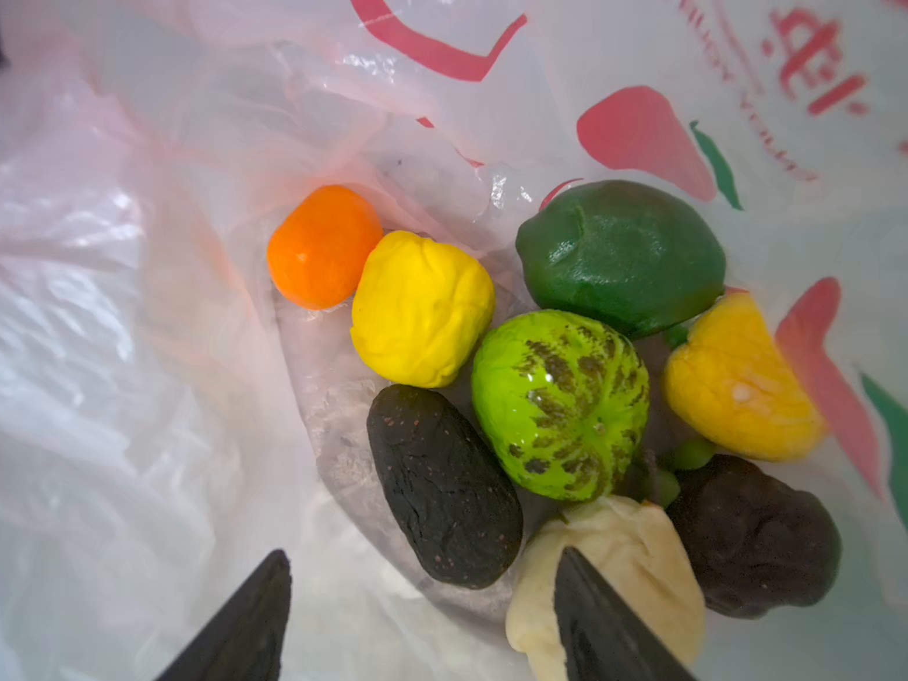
how wide the fruit at (560, 405) is?
6.8 centimeters
